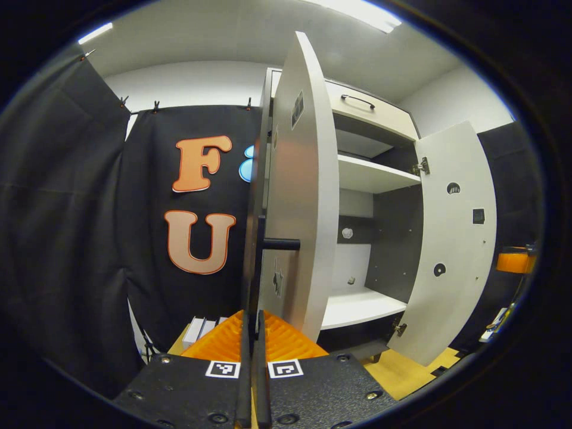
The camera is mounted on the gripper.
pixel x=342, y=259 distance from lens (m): 0.642
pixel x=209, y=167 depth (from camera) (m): 0.782
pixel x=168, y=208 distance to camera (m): 0.720
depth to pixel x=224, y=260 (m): 0.766
